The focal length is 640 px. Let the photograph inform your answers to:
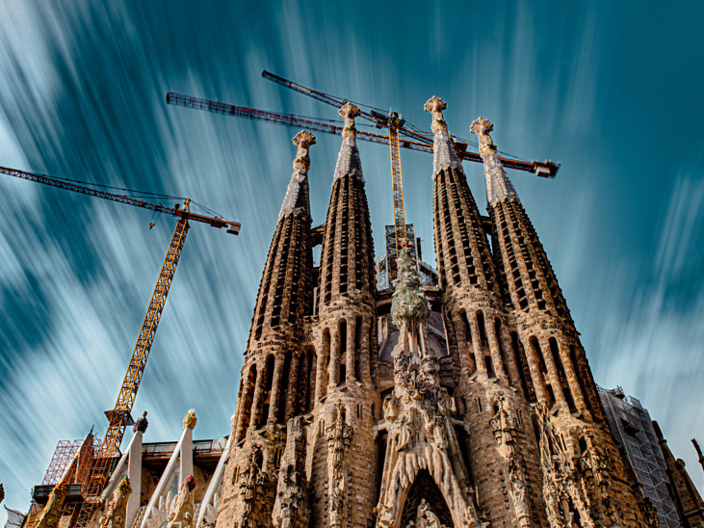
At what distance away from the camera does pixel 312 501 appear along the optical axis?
83.5 ft

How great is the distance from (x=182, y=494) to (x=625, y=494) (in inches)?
747

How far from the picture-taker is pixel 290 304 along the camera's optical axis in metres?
33.5

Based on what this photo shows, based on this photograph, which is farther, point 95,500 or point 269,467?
point 95,500

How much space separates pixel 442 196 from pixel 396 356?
1411cm

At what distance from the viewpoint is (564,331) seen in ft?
97.7

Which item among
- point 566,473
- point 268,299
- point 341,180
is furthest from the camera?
point 341,180

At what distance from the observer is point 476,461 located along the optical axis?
26.6 metres

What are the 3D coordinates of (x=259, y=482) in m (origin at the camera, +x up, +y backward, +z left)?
(-8.78, -25.58, 3.72)

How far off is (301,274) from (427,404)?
12146 millimetres

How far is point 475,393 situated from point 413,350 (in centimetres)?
349

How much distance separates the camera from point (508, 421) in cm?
2623

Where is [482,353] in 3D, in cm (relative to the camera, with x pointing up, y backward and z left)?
(-426, -3023, -626)

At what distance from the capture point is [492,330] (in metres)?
30.9

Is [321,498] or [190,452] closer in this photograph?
[321,498]

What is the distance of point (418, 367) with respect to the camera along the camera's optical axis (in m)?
28.7

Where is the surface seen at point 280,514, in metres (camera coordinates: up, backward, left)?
(-9.39, -23.86, 2.67)

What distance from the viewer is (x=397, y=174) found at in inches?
2260

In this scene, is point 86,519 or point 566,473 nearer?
point 566,473

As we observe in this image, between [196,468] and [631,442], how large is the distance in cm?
2989

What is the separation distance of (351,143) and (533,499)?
28596 millimetres

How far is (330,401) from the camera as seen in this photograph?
28589mm

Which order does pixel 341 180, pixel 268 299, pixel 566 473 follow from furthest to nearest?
pixel 341 180
pixel 268 299
pixel 566 473
